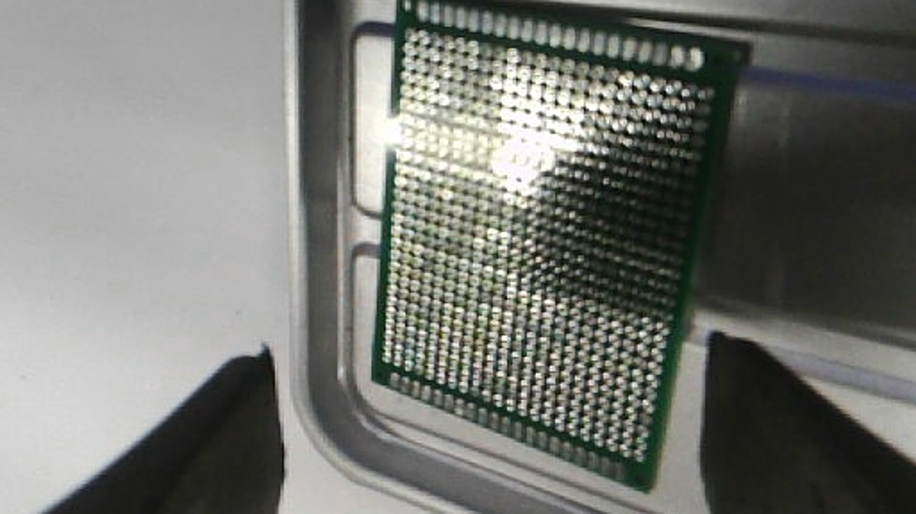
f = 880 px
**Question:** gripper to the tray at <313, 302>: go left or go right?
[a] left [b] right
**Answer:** [a]

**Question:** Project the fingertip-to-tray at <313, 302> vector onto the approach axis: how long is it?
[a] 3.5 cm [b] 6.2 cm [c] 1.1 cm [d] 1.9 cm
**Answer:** [b]

